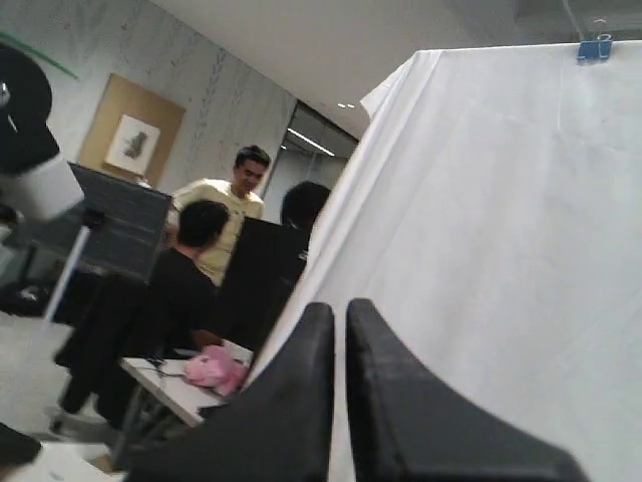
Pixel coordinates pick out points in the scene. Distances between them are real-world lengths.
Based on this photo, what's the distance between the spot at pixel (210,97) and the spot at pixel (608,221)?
3711 millimetres

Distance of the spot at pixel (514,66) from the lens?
905 millimetres

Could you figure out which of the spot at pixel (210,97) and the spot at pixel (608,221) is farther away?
The spot at pixel (210,97)

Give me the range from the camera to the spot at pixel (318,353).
88 millimetres

